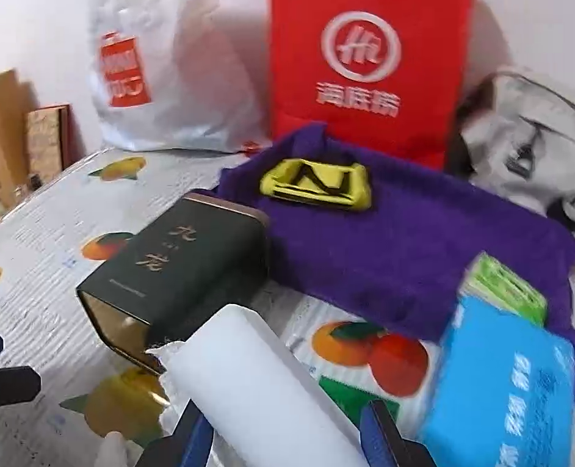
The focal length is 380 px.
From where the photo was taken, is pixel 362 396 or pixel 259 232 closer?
pixel 362 396

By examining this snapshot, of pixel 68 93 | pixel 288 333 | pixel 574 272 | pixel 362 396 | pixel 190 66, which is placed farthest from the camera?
pixel 68 93

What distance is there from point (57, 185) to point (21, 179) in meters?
0.527

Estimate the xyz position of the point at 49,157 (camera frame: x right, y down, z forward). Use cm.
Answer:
(-56.7, -21.2, 76.8)

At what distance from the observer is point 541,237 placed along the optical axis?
333 millimetres

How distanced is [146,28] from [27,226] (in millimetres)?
268

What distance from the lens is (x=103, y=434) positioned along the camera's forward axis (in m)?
0.185

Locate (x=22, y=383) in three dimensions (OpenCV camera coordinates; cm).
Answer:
(-13.3, 6.7, 14.1)

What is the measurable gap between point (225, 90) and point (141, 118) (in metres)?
0.113

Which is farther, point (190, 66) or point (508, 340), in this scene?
point (190, 66)

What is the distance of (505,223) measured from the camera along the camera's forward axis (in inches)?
14.11

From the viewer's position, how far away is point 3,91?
679 millimetres

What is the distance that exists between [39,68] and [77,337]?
0.813 metres

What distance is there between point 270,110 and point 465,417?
0.458 m

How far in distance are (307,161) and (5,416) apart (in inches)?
14.97

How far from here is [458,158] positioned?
1.479ft

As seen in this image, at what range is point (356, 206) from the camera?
0.364 m

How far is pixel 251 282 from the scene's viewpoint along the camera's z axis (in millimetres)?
267

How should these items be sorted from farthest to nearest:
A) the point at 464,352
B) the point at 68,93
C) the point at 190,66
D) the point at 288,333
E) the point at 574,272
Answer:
1. the point at 68,93
2. the point at 190,66
3. the point at 574,272
4. the point at 288,333
5. the point at 464,352

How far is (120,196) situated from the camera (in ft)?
1.349

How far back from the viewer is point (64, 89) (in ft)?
2.365

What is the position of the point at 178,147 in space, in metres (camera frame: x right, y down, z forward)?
(-0.143, -0.119, 0.480)

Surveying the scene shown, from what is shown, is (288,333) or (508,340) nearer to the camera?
(508,340)
